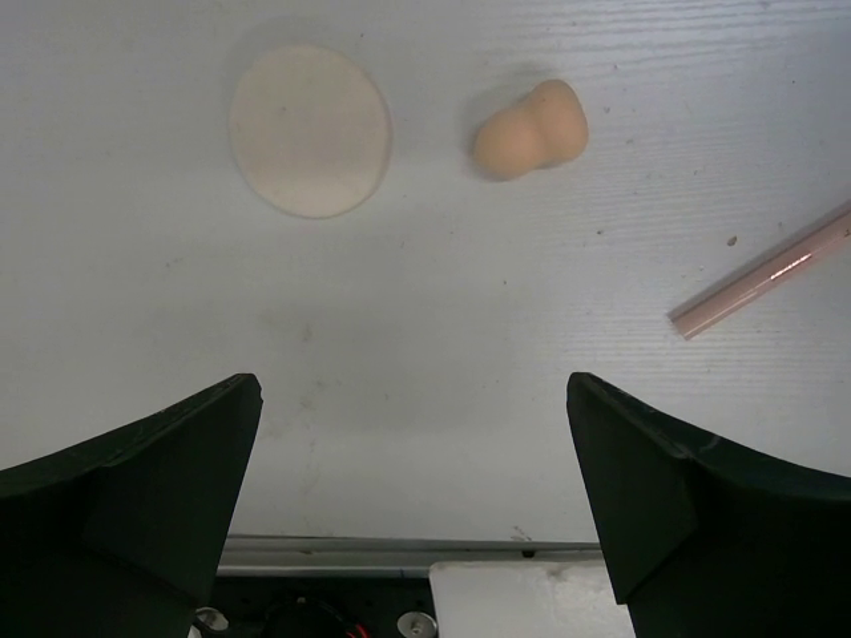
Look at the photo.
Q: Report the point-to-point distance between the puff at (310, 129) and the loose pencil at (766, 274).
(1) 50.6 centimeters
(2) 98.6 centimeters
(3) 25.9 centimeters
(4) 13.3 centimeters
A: 3
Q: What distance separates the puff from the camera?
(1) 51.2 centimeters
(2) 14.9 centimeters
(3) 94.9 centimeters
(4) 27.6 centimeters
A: 4
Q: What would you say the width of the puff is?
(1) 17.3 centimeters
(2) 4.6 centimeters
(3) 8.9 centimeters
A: 3
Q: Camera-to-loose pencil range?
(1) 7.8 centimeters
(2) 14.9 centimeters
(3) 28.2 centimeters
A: 3
